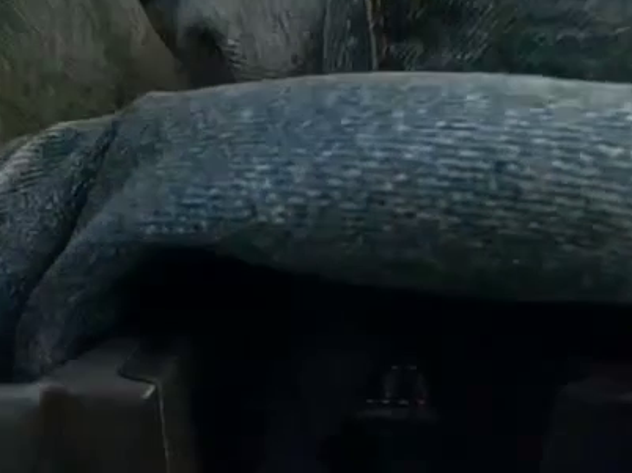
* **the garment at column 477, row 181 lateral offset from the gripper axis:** 1.2 cm to the right
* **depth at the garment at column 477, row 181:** 5.5 cm
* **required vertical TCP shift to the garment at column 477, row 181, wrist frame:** 3.7 cm up
